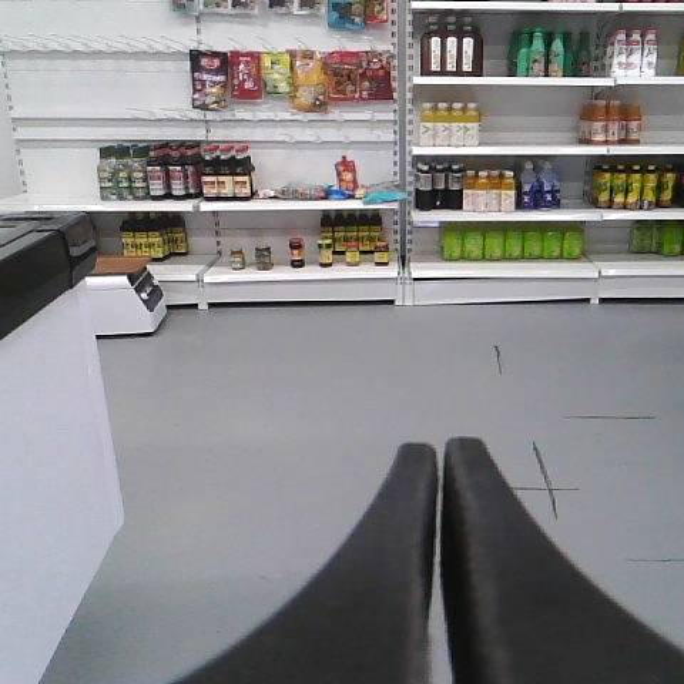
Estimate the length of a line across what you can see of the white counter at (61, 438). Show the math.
True span ≈ 43.9 cm
Edges: (61, 295), (61, 637)
Apparent span = 637 - 295 = 342 px
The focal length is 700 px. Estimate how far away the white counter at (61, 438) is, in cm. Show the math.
Distance from the camera = focal length * true span / apparent span = 700 * 43.9 / 342 = 89.9 cm
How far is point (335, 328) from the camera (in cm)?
293.2
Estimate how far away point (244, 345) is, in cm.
274.2
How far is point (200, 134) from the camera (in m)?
3.340
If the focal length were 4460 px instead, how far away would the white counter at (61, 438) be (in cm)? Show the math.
Distance from the camera = focal length * true span / apparent span = 4460 * 43.9 / 342 = 572.5 cm
